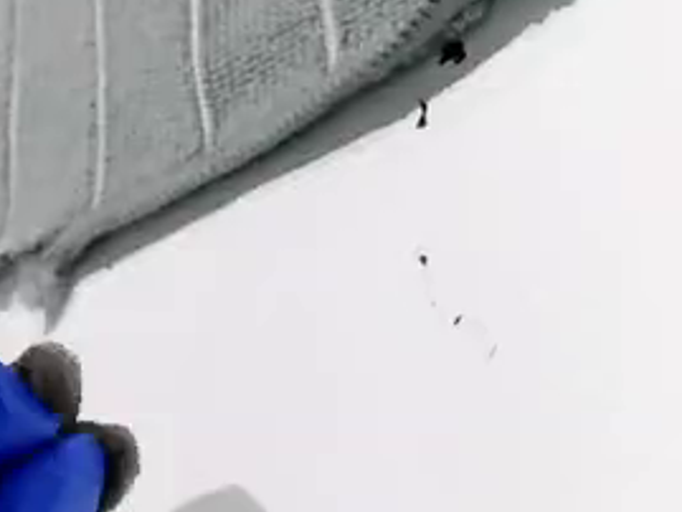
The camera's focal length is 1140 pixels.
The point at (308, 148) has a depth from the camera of 16.7 centimetres.
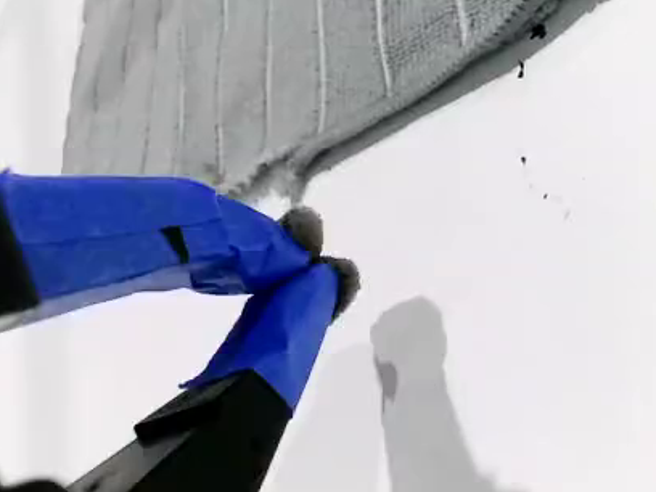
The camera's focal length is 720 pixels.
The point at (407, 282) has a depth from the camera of 16.0 centimetres.
